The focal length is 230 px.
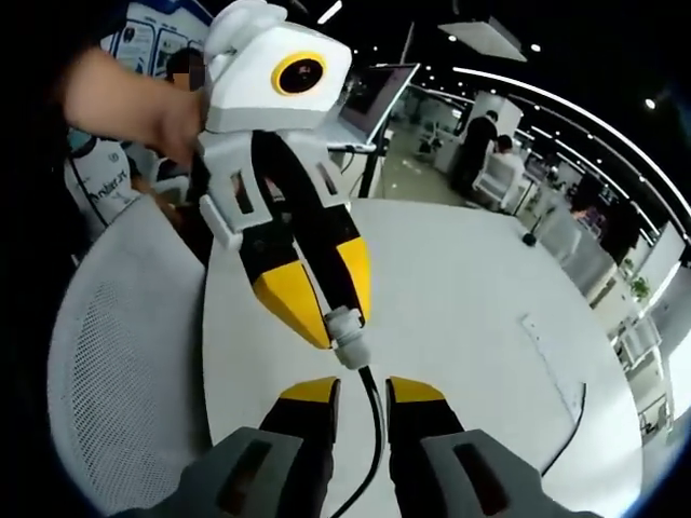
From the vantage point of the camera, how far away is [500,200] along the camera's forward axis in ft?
6.872

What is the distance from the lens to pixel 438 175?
346.5 centimetres

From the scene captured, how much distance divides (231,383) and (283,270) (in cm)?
20.9

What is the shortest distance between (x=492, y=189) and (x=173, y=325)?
278.2cm

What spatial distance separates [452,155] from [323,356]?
392.5 cm

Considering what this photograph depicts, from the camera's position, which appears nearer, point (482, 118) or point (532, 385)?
point (532, 385)

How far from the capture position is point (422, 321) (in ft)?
1.131

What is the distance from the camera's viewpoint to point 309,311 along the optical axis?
0.332 feet

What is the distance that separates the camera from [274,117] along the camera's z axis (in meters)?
0.091

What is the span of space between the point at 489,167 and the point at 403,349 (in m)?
2.618

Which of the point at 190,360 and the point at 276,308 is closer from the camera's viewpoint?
the point at 276,308

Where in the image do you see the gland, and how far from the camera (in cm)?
(350,348), 10.8 cm

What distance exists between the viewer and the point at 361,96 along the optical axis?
53.4cm

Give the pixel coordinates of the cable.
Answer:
(380, 433)

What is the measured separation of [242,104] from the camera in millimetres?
72

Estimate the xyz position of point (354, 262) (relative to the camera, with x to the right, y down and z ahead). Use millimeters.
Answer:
(0, -3, 121)

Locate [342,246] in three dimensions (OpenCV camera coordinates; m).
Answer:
(-0.007, -0.011, 0.120)

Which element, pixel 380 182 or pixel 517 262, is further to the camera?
pixel 380 182

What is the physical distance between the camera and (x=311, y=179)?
11.8 centimetres
